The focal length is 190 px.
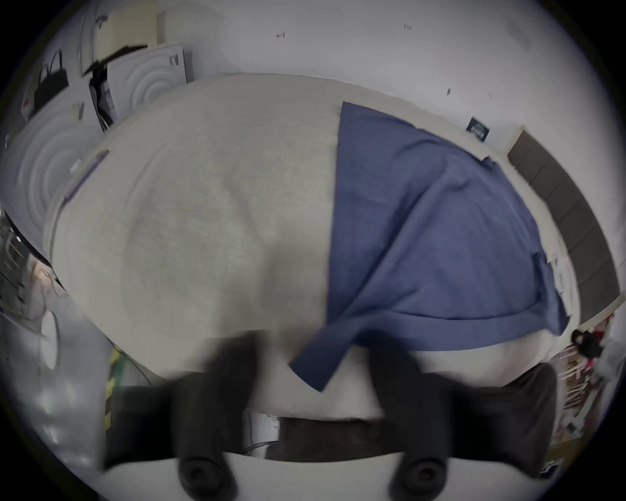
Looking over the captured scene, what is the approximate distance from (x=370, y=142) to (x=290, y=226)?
19.7 cm

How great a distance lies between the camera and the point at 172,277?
0.350 ft

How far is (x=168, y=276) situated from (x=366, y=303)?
0.153 meters

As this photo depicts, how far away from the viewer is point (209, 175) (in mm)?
148

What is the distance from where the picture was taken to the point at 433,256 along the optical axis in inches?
6.78

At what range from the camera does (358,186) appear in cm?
19.7

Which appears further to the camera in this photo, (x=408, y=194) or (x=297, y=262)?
(x=408, y=194)

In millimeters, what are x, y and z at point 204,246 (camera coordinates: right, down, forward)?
(-80, -4, 121)

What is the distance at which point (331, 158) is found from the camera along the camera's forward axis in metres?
0.199

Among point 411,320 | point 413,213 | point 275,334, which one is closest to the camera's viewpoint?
point 275,334

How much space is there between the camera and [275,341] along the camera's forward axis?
4.36 inches

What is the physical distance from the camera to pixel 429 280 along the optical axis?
161 millimetres

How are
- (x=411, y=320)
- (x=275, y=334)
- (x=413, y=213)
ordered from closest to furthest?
(x=275, y=334) → (x=411, y=320) → (x=413, y=213)

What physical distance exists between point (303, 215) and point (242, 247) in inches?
2.20

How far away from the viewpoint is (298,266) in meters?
0.132

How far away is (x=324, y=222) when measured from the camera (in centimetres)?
15.3

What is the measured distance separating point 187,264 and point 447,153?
1.275 feet

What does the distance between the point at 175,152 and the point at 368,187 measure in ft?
0.741

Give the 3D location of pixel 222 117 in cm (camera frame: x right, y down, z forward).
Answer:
(-12.9, -19.1, 19.8)

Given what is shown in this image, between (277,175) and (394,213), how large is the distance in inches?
4.99

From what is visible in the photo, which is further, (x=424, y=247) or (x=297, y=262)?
(x=424, y=247)

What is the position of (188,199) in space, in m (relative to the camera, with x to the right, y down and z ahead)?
(-0.107, -0.044, 0.132)

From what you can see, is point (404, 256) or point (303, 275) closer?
point (303, 275)
